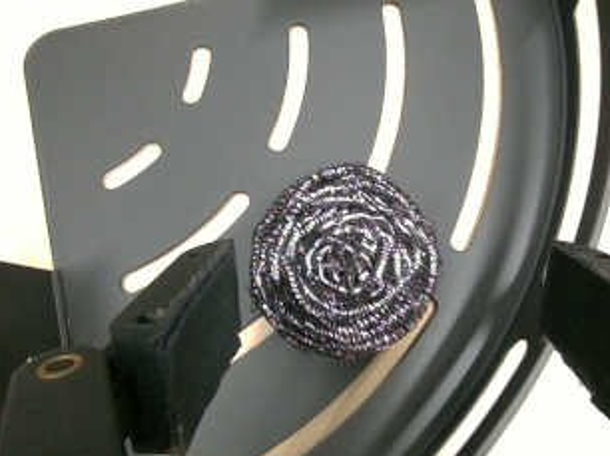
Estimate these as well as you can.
Quick one: the round steel-wool scourer seen at <345, 257> or the dark quarter-round tray seen at <110, 90>, which is farther out from the camera? That's the dark quarter-round tray.
width of the round steel-wool scourer seen at <345, 257> in metres? I'd say 0.057 m.
